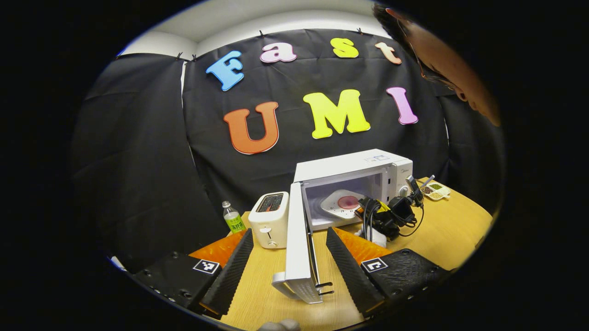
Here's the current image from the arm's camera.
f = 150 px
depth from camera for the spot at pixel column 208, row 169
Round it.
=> Approximately 74 cm.
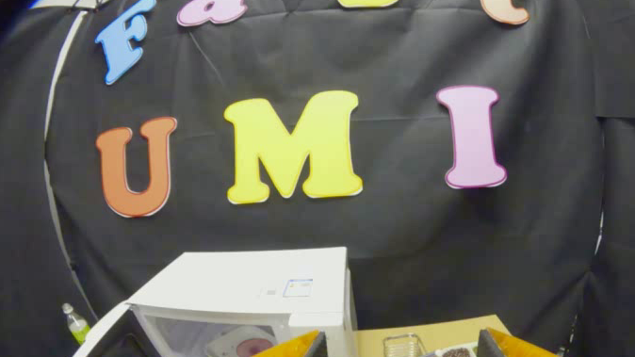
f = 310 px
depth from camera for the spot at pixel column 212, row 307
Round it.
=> Approximately 43 cm.
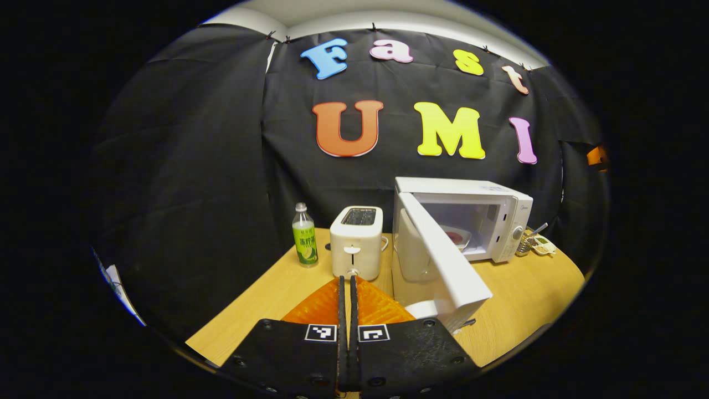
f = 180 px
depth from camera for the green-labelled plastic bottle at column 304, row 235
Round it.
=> Approximately 43 cm.
